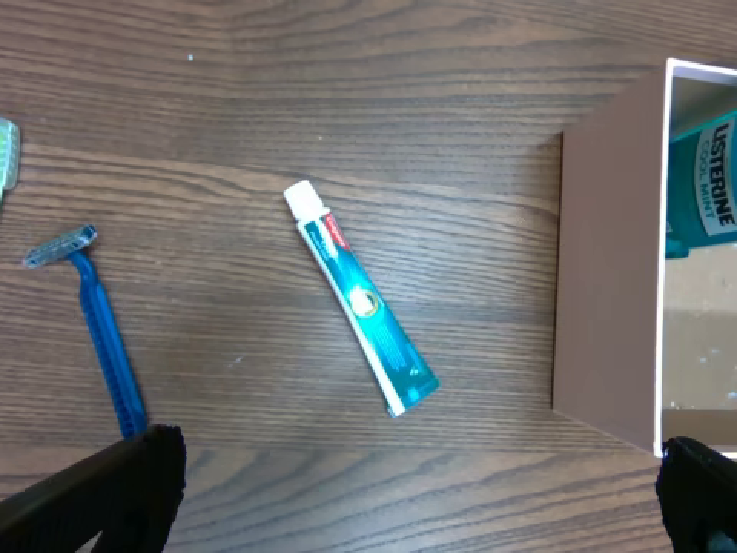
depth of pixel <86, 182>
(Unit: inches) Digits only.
11.4
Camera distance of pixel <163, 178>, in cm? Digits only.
29.3
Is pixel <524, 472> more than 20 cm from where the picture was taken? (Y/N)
Y
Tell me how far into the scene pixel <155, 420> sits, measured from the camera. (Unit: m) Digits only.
0.285
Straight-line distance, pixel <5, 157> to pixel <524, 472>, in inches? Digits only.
13.4
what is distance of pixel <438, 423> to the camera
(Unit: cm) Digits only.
30.1
